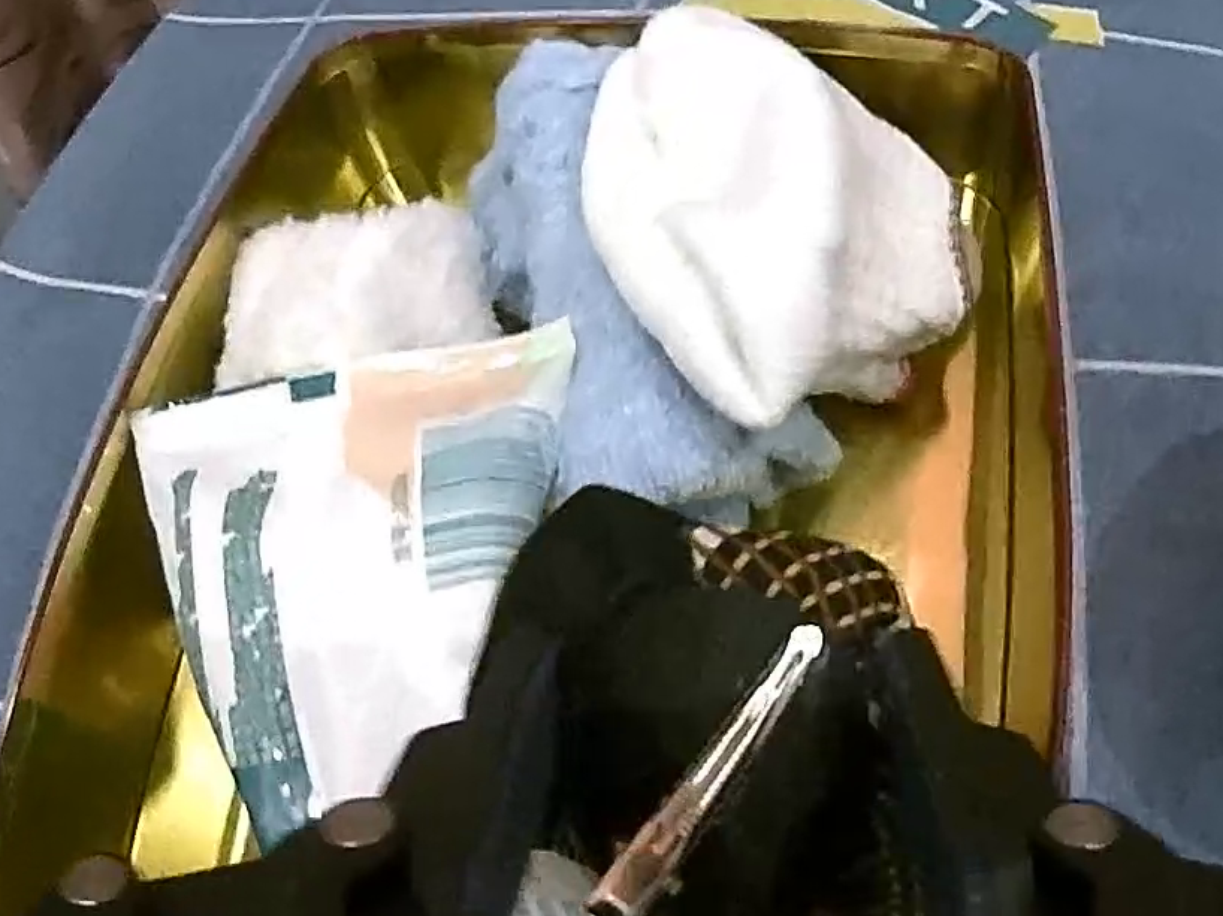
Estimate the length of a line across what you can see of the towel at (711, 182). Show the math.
Physical size ≈ 7.7 cm
Edges: (603, 86), (907, 357)
Apparent size = √((907 − 603)² + (357 − 86)²) = 407 px
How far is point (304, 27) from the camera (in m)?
0.29
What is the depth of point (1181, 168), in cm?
22.6
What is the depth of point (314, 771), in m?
0.12
